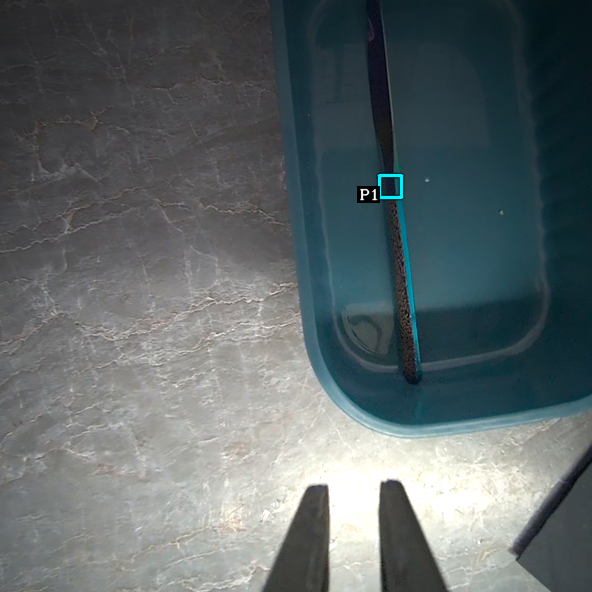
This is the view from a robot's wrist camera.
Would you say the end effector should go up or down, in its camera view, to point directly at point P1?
Needs to go up.
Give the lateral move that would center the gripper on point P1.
It comes to 1.1 inches right.
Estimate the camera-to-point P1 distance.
Estimated at 8.7 inches.
